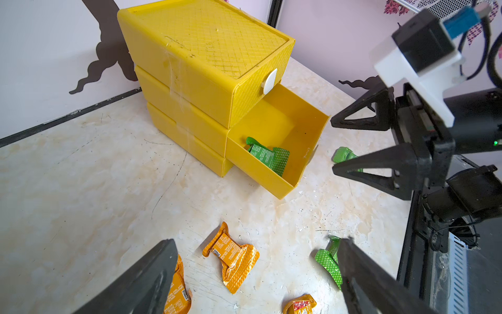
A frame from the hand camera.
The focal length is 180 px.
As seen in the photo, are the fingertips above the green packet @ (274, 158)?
no
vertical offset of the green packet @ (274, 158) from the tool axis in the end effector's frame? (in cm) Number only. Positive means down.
+6.8
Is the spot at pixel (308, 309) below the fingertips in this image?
yes
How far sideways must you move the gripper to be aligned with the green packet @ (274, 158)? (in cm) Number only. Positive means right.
+3.9
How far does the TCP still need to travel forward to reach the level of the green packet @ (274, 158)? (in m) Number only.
0.215
